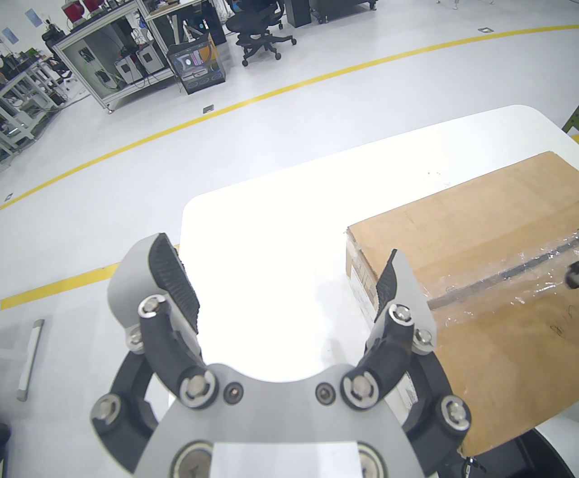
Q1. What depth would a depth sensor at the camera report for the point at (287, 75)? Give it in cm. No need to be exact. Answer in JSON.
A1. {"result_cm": 212}

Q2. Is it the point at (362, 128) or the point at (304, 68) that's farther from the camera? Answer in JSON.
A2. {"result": "point at (304, 68)"}

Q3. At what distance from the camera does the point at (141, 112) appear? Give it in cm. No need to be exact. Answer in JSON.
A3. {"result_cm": 244}

